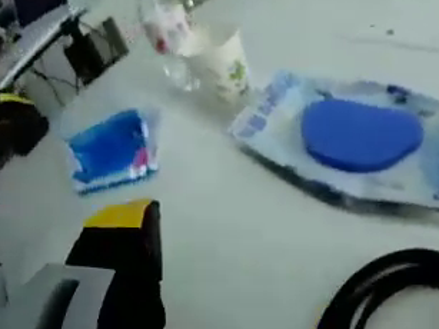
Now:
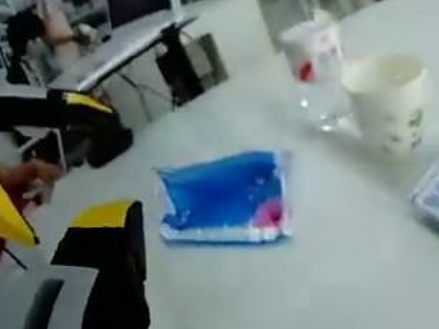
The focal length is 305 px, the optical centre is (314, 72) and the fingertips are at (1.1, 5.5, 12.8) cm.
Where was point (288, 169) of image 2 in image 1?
[155, 122]
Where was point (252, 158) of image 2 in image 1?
[125, 115]
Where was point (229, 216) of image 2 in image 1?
[118, 164]
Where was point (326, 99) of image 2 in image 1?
[181, 65]
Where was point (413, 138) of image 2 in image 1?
[239, 87]
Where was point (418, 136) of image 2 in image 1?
[243, 86]
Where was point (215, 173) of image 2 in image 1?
[103, 133]
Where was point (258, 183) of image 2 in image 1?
[134, 136]
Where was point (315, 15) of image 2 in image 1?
out of view
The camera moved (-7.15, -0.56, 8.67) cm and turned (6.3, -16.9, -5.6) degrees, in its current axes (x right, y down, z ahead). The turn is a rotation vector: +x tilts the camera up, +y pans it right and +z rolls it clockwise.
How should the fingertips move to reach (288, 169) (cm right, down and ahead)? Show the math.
Match in image 1: (155, 122)
Lens distortion: too large to triangulate
Estimated depth ~ 28.9 cm
Right of the camera ~ -2.6 cm
Down from the camera ~ 9.6 cm
From the fingertips = (right, down, depth) - fingertips = (-2.6, 9.6, 28.9) - (1.1, 5.5, 12.8) = (-3.7, 4.1, 16.1) cm
Between the fingers? no
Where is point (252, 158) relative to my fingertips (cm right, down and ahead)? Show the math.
Match in image 1: (125, 115)
Lens distortion: significant, but it mostly cancels in the depth
Corrected for the turn = (125, 115) rotated by (-6.3, 16.9, 5.6) degrees = (226, 130)
Parallax in y = 130 - 158 = -28 px
Pixels from centre = 130 - 72 = 58 px
Depth = (focal length * move down - pixels from centre * move ahead) / parallax = (305 * (-0.56) - 58 * 8.67) / (-28) = (-170.8 - 502.86) / (-28) = -673.66 / (-28) = 24.1 cm
Right of the camera ~ -5.2 cm
Down from the camera ~ 7.1 cm
From the fingertips = (right, down, depth) - fingertips = (-5.2, 7.1, 24.1) - (1.1, 5.5, 12.8) = (-6.3, 1.6, 11.3) cm
Between the fingers? no
